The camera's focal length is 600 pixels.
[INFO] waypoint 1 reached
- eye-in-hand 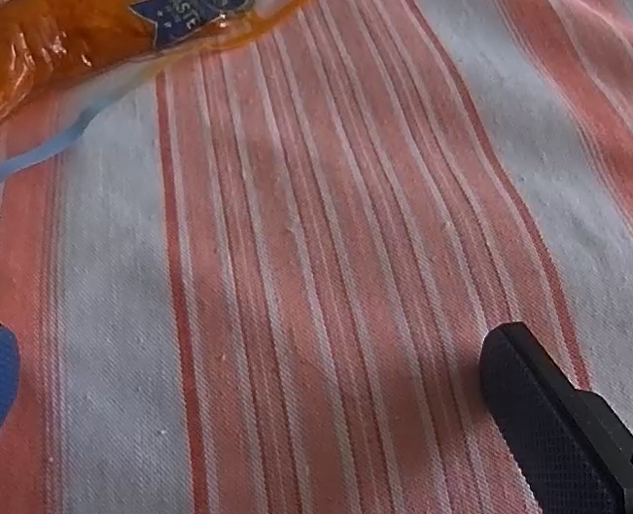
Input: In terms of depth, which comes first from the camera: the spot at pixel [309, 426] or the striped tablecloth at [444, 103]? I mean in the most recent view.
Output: The spot at pixel [309, 426].
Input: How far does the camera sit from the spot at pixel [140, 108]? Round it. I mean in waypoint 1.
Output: 16cm.
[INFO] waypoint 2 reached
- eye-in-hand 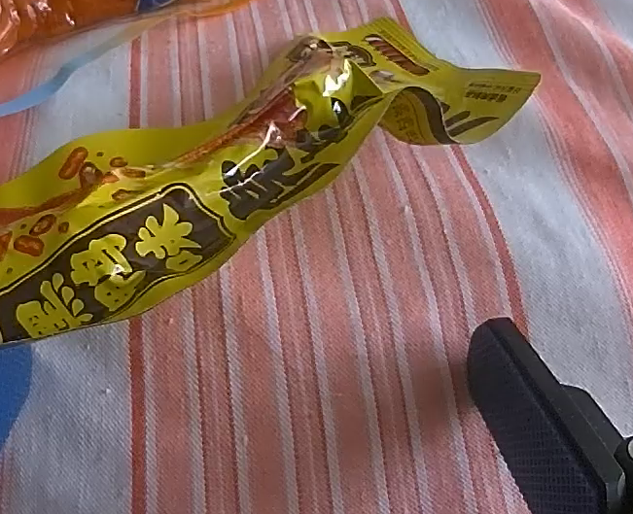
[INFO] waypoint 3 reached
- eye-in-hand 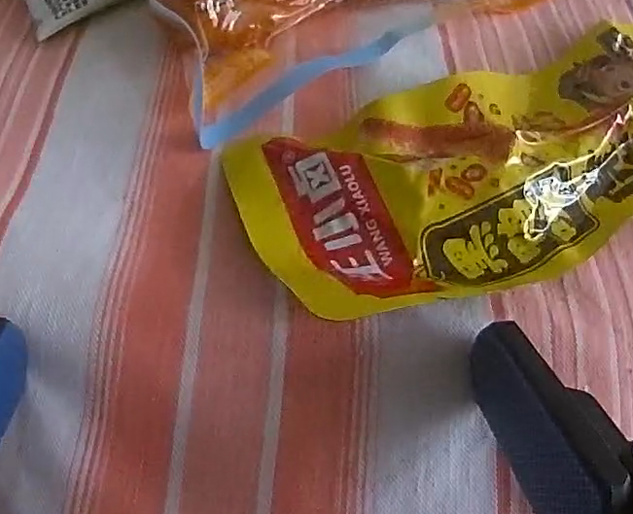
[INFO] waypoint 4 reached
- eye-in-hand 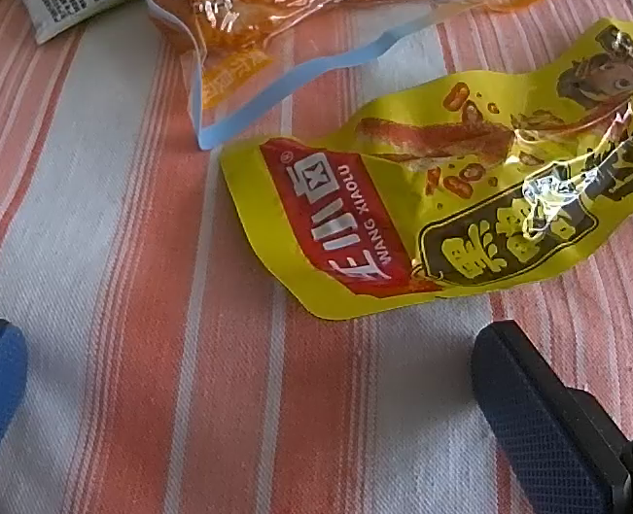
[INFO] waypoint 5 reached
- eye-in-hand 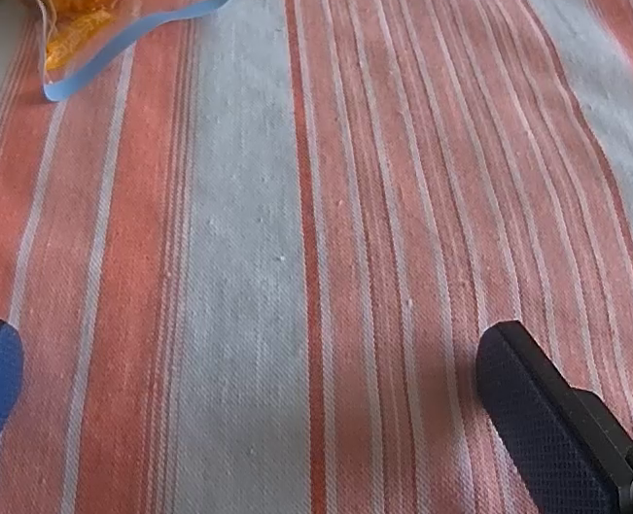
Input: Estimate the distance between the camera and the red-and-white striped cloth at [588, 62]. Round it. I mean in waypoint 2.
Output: 17cm.
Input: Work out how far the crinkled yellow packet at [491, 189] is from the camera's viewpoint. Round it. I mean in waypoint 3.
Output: 13cm.
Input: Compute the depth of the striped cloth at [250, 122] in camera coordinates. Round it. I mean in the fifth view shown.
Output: 15cm.
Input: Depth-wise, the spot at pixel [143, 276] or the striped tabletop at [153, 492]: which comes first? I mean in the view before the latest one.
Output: The striped tabletop at [153, 492].
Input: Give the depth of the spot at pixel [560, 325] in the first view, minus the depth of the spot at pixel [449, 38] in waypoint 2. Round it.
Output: -4cm.
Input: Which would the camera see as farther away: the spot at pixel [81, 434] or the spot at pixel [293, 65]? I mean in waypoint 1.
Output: The spot at pixel [293, 65].
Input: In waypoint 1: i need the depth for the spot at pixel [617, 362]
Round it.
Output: 12cm.
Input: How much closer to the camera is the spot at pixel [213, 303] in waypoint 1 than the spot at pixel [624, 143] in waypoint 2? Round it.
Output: 3cm.
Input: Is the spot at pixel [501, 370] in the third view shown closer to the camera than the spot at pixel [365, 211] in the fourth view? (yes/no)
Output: Yes.
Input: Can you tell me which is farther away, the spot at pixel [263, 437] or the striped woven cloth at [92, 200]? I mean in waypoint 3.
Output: The striped woven cloth at [92, 200].
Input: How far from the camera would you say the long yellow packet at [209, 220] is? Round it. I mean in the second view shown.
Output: 11cm.
